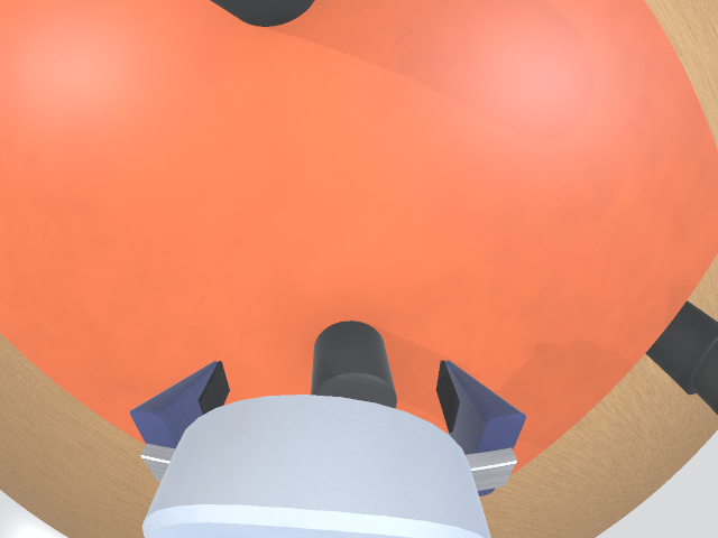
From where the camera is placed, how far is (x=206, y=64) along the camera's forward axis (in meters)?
0.132

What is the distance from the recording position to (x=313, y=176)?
0.158 m

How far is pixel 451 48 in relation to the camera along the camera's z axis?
0.137 metres

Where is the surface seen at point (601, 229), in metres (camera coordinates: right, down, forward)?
(0.154, -0.025, 0.179)

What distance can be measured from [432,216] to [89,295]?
21.4 cm

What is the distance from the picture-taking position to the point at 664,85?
14.2 cm

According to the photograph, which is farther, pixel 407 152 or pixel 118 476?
pixel 118 476

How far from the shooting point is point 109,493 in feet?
4.515

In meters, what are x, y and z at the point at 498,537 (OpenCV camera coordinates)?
(1.012, 1.946, 1.805)

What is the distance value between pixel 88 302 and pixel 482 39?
27.5 centimetres

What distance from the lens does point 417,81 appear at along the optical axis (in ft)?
0.470

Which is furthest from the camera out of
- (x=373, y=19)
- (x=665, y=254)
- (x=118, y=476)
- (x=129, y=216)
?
(x=118, y=476)

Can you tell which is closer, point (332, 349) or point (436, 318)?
point (332, 349)

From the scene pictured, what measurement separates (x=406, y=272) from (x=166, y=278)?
0.438ft

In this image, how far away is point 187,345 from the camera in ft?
0.622

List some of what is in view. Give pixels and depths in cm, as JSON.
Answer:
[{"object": "cylinder", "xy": [352, 364], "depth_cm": 15.2}]

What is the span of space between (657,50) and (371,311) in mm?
261

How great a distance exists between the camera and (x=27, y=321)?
0.175m
